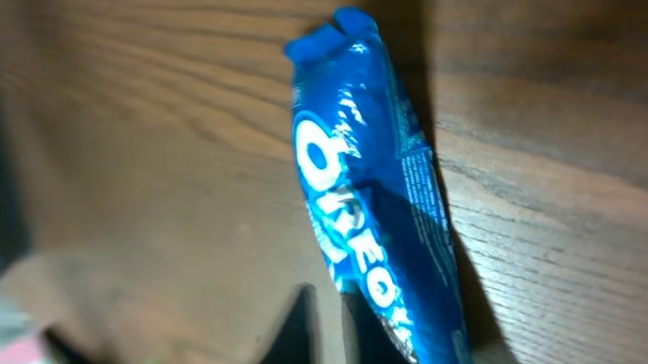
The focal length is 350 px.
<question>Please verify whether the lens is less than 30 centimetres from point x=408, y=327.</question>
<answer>Yes.</answer>
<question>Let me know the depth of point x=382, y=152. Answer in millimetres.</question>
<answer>126 millimetres.</answer>
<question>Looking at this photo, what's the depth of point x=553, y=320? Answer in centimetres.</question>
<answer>14 centimetres.</answer>
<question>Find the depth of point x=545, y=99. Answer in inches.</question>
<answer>5 inches.</answer>
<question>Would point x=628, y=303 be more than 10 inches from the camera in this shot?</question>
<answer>No.</answer>
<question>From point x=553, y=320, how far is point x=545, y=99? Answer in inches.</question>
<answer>4 inches.</answer>
